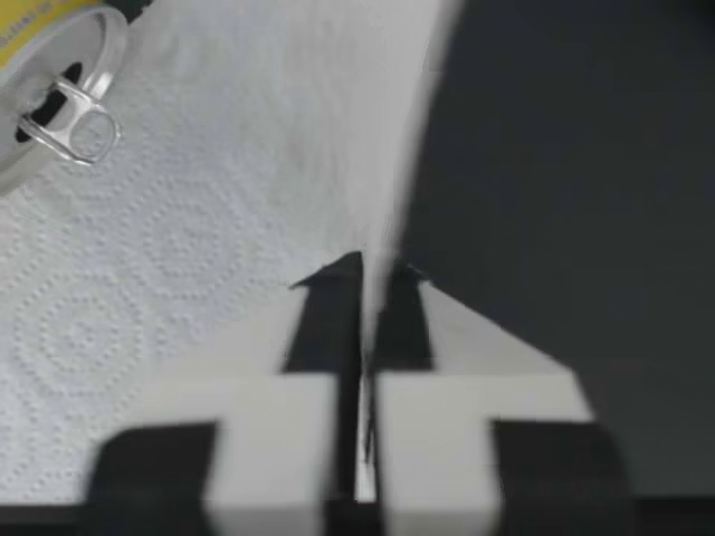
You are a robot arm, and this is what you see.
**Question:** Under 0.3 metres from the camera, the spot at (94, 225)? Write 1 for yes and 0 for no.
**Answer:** 1

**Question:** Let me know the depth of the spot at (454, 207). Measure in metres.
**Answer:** 0.210

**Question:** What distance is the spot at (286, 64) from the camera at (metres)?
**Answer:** 0.206

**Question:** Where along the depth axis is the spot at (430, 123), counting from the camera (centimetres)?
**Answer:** 21.1

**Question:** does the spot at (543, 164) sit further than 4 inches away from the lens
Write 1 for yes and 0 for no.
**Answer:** 1

